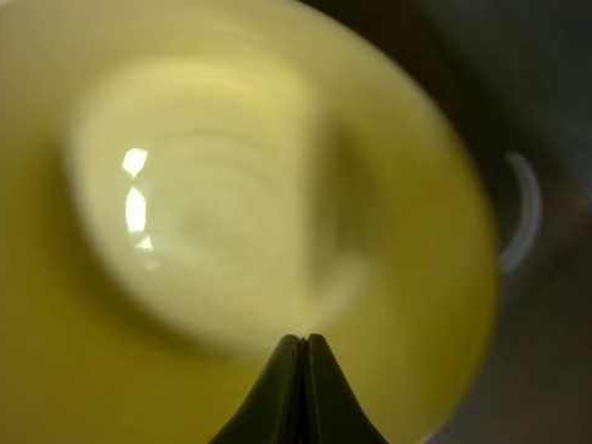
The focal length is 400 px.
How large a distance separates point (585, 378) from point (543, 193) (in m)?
0.082

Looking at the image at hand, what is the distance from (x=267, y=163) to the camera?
0.112 meters

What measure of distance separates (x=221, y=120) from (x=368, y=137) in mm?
40

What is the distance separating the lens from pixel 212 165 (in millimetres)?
114

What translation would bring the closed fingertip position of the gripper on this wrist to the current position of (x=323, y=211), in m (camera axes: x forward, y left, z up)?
(0.021, -0.008, 0.037)

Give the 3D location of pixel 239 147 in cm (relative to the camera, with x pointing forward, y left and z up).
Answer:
(11.1, 1.5, 2.1)

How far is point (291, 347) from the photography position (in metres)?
0.087

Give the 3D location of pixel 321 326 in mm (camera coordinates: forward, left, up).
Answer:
(129, -8, -34)

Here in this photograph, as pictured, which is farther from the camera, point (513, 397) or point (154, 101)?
point (513, 397)

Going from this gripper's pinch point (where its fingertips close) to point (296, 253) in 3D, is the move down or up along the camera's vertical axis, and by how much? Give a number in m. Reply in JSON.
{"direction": "up", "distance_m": 0.025}

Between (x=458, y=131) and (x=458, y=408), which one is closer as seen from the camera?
(x=458, y=131)

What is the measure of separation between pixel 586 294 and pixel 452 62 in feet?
0.306

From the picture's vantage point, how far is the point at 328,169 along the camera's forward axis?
0.364 feet

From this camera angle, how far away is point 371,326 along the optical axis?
12.6 centimetres

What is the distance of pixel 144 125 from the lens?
0.110m

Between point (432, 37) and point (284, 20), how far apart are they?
38 millimetres

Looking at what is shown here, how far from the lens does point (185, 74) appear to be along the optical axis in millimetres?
103

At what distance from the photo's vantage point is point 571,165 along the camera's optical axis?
11.6cm

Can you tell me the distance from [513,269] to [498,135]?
46 millimetres

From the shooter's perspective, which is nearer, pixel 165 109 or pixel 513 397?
pixel 165 109

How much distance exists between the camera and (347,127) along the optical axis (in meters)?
0.105

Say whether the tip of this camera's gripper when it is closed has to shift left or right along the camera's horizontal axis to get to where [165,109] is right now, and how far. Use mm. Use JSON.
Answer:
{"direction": "left", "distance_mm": 36}

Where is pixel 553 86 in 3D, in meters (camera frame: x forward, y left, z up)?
(0.107, -0.070, 0.037)

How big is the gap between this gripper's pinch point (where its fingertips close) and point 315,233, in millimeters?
39

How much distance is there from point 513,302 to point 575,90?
0.227 feet
